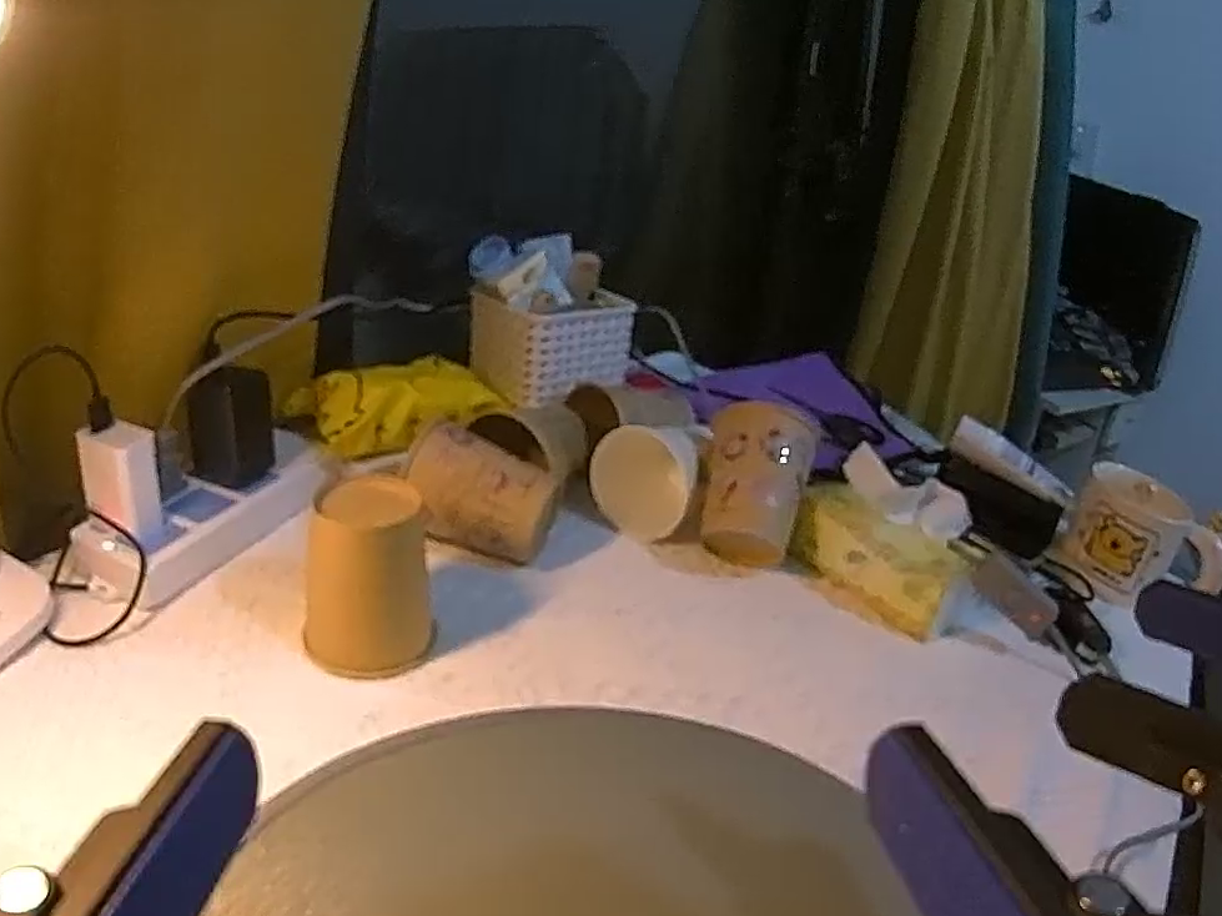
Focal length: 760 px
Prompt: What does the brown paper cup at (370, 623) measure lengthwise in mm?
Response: 97 mm

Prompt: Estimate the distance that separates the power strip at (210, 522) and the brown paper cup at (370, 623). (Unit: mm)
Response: 138 mm

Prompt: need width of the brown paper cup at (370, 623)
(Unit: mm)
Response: 57 mm

